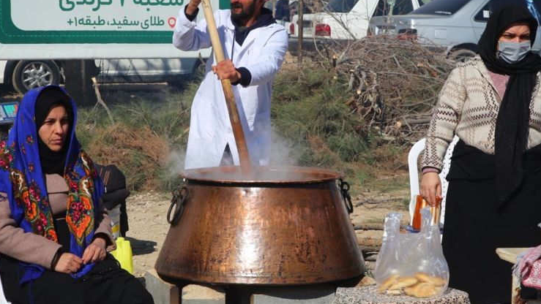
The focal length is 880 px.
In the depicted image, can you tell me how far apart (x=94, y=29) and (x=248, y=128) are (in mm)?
6485

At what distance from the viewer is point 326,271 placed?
3.79 meters

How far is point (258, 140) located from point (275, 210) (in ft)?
3.02

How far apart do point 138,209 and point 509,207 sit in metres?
4.56

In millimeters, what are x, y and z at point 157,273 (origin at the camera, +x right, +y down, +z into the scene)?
(-519, 561, 4081)

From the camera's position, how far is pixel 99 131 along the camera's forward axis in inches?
358

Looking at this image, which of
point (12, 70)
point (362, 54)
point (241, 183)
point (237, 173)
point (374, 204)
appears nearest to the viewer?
point (241, 183)

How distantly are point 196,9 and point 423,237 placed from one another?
1.66 metres

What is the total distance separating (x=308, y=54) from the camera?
10.6 m

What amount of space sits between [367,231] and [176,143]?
2.70m

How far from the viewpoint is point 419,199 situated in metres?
3.95

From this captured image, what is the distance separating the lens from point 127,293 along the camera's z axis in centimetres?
382

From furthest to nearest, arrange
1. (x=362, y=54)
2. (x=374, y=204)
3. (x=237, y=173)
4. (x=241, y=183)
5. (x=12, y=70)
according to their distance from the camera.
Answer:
(x=12, y=70) > (x=362, y=54) > (x=374, y=204) > (x=237, y=173) > (x=241, y=183)

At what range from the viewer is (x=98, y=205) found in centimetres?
404

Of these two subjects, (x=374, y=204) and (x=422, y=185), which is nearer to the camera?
(x=422, y=185)

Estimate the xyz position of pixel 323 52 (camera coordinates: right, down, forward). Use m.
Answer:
(0.61, -1.14, 10.17)

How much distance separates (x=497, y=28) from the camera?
155 inches

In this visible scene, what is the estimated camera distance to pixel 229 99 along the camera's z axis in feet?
13.4

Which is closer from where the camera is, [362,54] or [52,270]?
[52,270]

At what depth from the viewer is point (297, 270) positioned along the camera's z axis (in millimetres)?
3725

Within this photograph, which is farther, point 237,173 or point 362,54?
point 362,54

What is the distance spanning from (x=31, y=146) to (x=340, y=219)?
1.37 meters

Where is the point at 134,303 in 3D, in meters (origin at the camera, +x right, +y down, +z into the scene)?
(-0.58, 0.65, 3.80)
